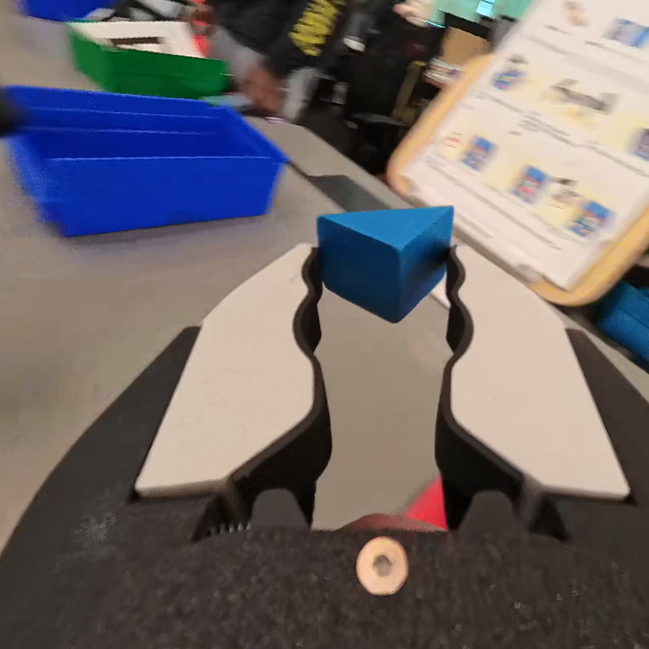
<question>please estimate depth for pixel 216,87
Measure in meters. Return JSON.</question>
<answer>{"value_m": 1.077}</answer>
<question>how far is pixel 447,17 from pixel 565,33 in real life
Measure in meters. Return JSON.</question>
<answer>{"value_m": 2.557}</answer>
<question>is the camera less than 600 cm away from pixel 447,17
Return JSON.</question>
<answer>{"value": true}</answer>
